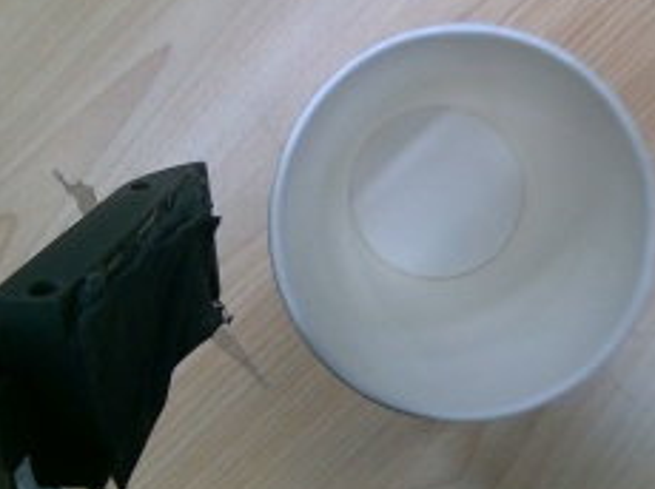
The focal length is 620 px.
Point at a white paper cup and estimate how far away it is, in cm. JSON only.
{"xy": [462, 206], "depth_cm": 19.2}
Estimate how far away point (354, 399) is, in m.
0.199
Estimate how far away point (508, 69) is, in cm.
12.9
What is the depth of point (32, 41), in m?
0.191
